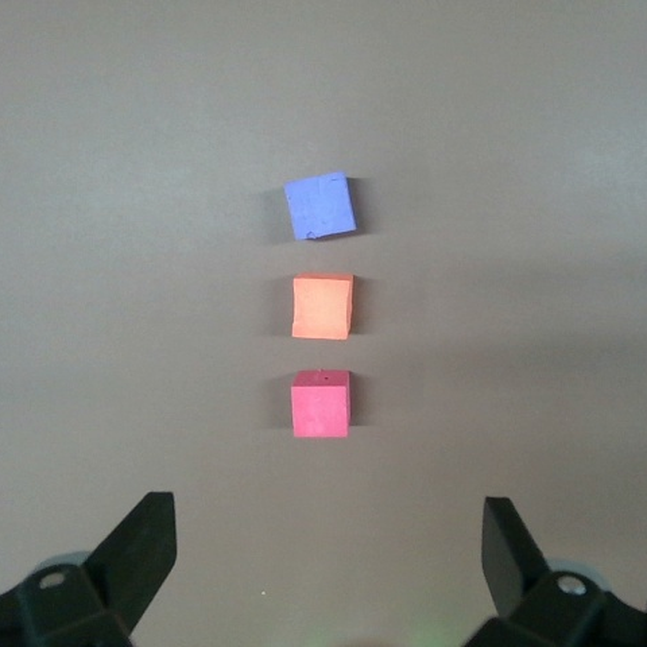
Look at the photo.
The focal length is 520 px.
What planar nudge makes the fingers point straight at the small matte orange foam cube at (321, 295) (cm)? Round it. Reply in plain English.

You'd go 3 centimeters to the left and 6 centimeters up.

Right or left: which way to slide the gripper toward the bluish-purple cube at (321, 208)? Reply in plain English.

Left, no doubt.

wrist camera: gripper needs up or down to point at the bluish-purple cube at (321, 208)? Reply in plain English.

Move up in the image.

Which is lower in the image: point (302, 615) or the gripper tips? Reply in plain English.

Point (302, 615) is lower in the image.

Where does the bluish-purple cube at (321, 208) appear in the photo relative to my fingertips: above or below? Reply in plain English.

The bluish-purple cube at (321, 208) appears above the fingertips in the photo.

